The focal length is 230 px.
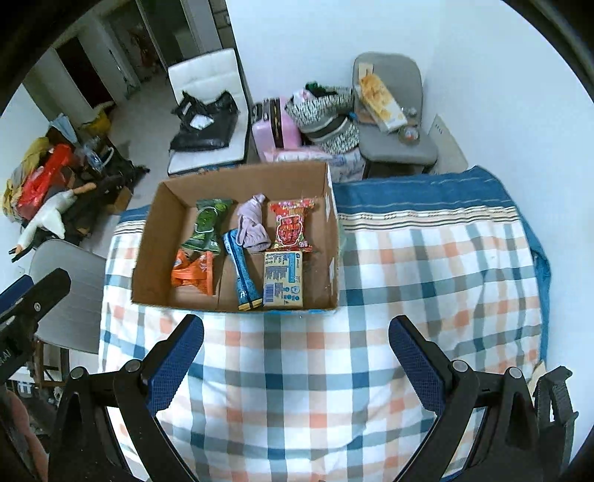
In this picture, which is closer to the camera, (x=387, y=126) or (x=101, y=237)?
(x=387, y=126)

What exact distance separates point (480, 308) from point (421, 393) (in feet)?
1.387

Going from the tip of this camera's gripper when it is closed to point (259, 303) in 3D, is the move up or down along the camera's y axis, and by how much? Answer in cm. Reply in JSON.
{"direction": "down", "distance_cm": 5.0}

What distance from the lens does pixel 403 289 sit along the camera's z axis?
37.2cm

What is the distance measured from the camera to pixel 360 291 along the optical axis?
0.380 meters

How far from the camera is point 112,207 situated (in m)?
1.395

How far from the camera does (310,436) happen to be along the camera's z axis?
0.948ft

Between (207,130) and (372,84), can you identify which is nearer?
(372,84)

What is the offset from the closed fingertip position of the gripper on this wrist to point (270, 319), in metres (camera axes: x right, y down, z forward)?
(-0.043, 0.079, 0.246)

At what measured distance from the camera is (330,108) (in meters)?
0.885

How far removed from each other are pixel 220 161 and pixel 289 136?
34.5 centimetres

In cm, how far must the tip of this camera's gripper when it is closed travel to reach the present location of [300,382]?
26.8

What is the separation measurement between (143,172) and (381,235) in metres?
1.995

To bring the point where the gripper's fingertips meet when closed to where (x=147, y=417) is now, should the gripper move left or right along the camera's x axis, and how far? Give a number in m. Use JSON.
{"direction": "left", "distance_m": 0.043}

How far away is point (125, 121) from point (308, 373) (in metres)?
3.630

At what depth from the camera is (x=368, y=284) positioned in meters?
0.384

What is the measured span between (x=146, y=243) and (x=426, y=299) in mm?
516

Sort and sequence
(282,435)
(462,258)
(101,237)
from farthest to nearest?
(101,237), (462,258), (282,435)

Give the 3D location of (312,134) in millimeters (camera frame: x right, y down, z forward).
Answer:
(80, -530, 941)

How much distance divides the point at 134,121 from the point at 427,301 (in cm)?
341.7

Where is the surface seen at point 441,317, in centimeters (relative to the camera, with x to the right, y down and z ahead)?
(26.5, 12.0, 33.9)

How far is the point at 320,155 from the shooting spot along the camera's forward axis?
3.316 ft

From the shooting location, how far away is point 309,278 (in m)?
0.397

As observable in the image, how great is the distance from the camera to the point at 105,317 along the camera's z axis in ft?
1.333

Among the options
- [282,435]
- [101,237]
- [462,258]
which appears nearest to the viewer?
[282,435]

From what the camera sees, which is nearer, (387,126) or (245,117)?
(387,126)

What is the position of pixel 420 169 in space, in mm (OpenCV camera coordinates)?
(655, -426, 1015)
